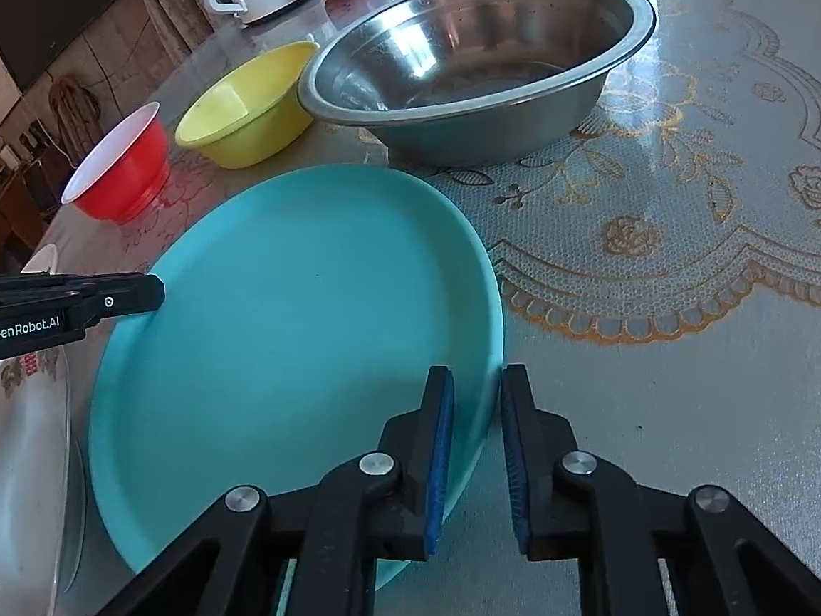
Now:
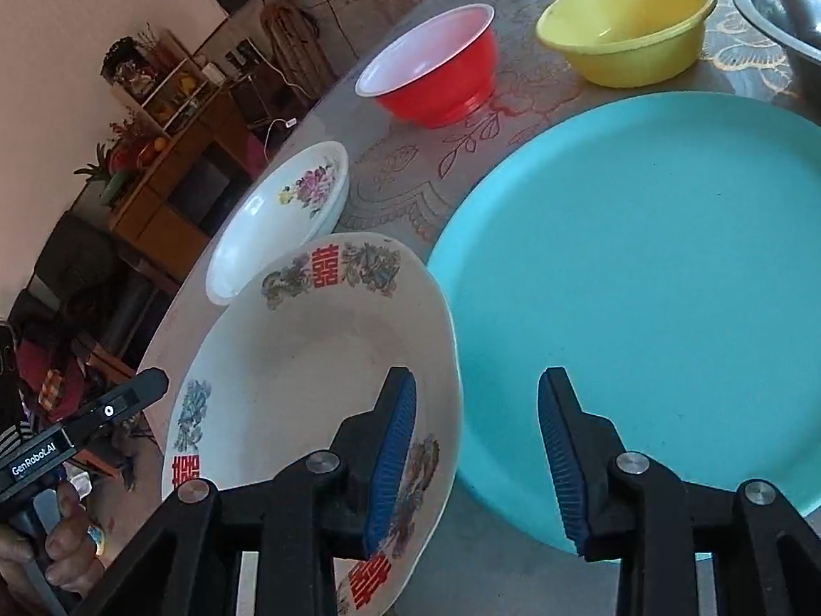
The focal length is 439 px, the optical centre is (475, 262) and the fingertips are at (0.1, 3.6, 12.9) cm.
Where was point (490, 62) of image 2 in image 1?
[159, 156]
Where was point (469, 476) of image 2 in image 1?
[117, 542]
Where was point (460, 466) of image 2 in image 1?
[110, 533]
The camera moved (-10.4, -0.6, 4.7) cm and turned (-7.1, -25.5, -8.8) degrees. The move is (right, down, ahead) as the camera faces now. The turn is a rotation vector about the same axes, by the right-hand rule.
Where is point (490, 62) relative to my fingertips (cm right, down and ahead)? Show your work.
In image 1: (159, 156)
Lens distortion: too large to triangulate
Depth by eye ≈ 28.2 cm
Right of the camera ≈ 1.0 cm
Down from the camera ≈ -13.9 cm
Offset = (right, down, depth) - fingertips = (1.0, -13.9, 28.2) - (0.1, 3.6, 12.9) = (0.9, -17.5, 15.3) cm
Would the fingertips close on that exact spot? no
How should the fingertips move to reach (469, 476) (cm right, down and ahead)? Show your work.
In image 1: (117, 542)
Lens distortion: too large to triangulate
Depth by eye ≈ 13.9 cm
Right of the camera ≈ -0.2 cm
Down from the camera ≈ 7.4 cm
Offset = (right, down, depth) - fingertips = (-0.2, 7.4, 13.9) - (0.1, 3.6, 12.9) = (-0.3, 3.8, 1.0) cm
Would the fingertips close on that exact spot? no
